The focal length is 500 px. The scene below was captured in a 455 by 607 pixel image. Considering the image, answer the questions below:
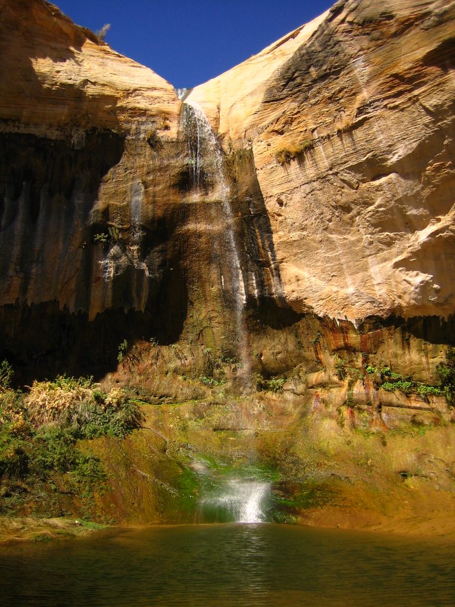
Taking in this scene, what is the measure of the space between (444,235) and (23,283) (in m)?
11.3

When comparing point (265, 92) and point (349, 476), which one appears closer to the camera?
point (349, 476)

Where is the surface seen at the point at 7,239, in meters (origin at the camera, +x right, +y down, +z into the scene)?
(-6.32, -1.85, 14.51)

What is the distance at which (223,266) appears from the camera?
599 inches

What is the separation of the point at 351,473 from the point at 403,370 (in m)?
3.10

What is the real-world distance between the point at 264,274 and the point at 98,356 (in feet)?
17.8

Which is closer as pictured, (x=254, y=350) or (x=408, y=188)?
(x=408, y=188)

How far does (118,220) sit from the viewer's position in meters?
15.0

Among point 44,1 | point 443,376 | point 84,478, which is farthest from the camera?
point 44,1

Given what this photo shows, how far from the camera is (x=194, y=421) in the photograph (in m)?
13.4

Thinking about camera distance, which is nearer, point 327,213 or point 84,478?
point 84,478

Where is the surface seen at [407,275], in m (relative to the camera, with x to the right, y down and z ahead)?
(4.37, -0.67, 12.21)

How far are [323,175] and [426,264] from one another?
11.9 feet

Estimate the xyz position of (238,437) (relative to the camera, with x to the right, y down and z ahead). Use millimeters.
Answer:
(281, 3444, 12938)

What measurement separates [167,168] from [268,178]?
3130mm

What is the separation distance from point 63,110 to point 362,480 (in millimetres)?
12772

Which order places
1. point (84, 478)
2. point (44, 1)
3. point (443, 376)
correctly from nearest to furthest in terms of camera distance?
point (84, 478) → point (443, 376) → point (44, 1)

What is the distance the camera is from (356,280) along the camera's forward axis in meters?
13.1

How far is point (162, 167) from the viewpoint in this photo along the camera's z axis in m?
15.3

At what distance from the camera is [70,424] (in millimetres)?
11602

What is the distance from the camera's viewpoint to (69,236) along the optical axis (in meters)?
14.8

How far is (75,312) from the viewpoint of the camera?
48.5 feet

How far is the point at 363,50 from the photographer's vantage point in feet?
40.7
